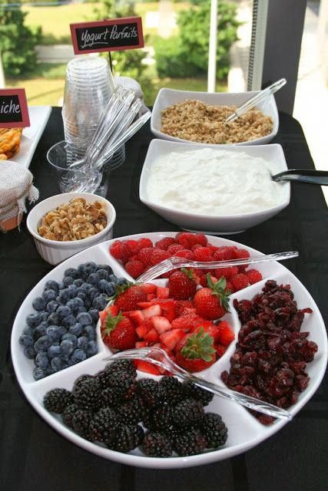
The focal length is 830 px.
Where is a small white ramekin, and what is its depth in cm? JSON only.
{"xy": [67, 246], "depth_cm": 97.8}
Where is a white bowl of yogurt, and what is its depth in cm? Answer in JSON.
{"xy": [213, 186], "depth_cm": 107.0}
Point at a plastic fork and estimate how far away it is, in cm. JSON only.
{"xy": [202, 383], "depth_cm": 79.8}
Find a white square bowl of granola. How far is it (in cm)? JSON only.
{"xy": [210, 117], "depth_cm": 128.3}
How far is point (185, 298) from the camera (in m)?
0.90
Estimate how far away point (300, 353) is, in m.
0.85
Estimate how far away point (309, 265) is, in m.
1.01
